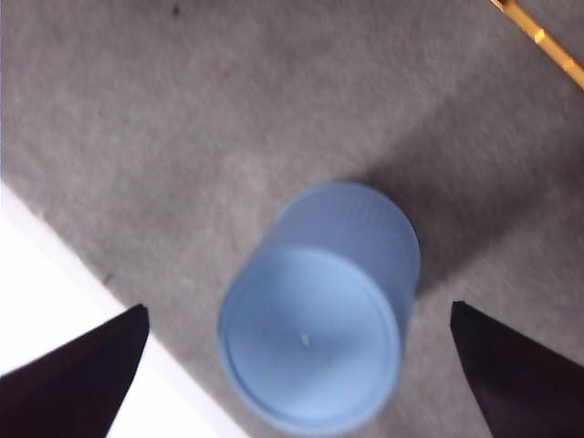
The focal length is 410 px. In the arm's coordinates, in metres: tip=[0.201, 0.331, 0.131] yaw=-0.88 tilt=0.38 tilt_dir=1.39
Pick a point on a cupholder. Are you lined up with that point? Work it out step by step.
Cupholder: at (315, 328)
Where the gripper would land: (302, 316)
Error right in the image ≈ 0.006 m
Error up in the image ≈ -0.001 m
Image right, in the arm's axes = (cos(yaw), sin(yaw)) = (cos(-0.88), sin(-0.88)) = (0.637, -0.771)
Image up, in the arm's axes = (-sin(yaw), cos(yaw)) = (0.771, 0.637)
Move = error right × image right + error up × image up = 0.006 × (0.637, -0.771) + (-0.001) × (0.771, 0.637) = (0.003, -0.005) m
Goal = tip + move = (0.201, 0.331) + (0.003, -0.005) = (0.204, 0.326) m
Length of the move = √(0.003² + (-0.005)²) = 0.006 m
Lined up (within 0.02 m)? 0.006 < 0.02, so yes
